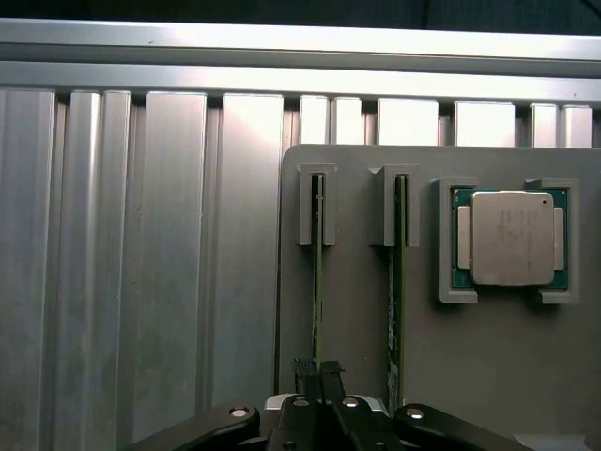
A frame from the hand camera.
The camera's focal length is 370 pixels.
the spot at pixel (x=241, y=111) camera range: 0.190 m.
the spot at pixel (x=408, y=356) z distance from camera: 0.178 m.
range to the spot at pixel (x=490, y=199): 0.167 m.
